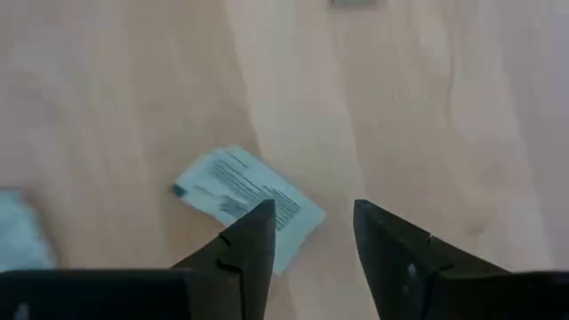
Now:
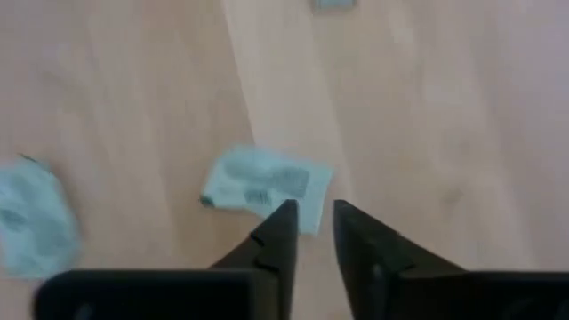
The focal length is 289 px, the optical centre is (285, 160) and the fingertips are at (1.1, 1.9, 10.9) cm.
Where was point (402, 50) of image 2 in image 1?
[429, 55]
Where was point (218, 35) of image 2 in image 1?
[218, 36]
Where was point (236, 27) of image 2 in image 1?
[239, 26]
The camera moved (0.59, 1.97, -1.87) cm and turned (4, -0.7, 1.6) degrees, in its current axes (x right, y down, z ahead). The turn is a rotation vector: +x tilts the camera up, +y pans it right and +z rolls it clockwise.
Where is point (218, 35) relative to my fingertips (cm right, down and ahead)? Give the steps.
Same point in image 1: (218, 36)
Lens distortion: small
With the camera's turn undone = (218, 36) rotated by (-4, 0.7, -1.6) degrees = (220, 61)
Shift in y = 61 - 35 = 26 px
Pixels from centre = 61 - 160 = -99 px
Depth = (focal length × move down - pixels from centre × move ahead) / shift = (289 × 1.97 - (-99) × (-1.87)) / 26 = (569.33 - 185.13) / 26 = 384.2 / 26 = 14.8 cm
Right of the camera = (x - centre x) × depth / focal length = (218 - 285) × 14.8 / 289 = -3.4 cm
Down from the camera = (y - centre y) × depth / focal length = (35 - 160) × 14.8 / 289 = -6.4 cm
From the fingertips = (right, down, depth) - fingertips = (-3.4, -6.4, 14.8) - (1.1, 1.9, 10.9) = (-4.5, -8.3, 3.9) cm
Between the fingers? no
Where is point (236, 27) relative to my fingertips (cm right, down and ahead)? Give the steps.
Same point in image 1: (239, 26)
Lens distortion: small
With the camera's turn undone = (239, 26) rotated by (-4, 0.7, -1.6) degrees = (241, 51)
Shift in y = 51 - 27 = 24 px
Pixels from centre = 51 - 160 = -109 px
Depth = (focal length × move down - pixels from centre × move ahead) / shift = (289 × 1.97 - (-109) × (-1.87)) / 24 = (569.33 - 203.83) / 24 = 365.5 / 24 = 15.2 cm
Right of the camera = (x - centre x) × depth / focal length = (236 - 285) × 15.2 / 289 = -2.6 cm
Down from the camera = (y - centre y) × depth / focal length = (27 - 160) × 15.2 / 289 = -7.0 cm
From the fingertips = (right, down, depth) - fingertips = (-2.6, -7.0, 15.2) - (1.1, 1.9, 10.9) = (-3.7, -8.9, 4.3) cm
Between the fingers? no
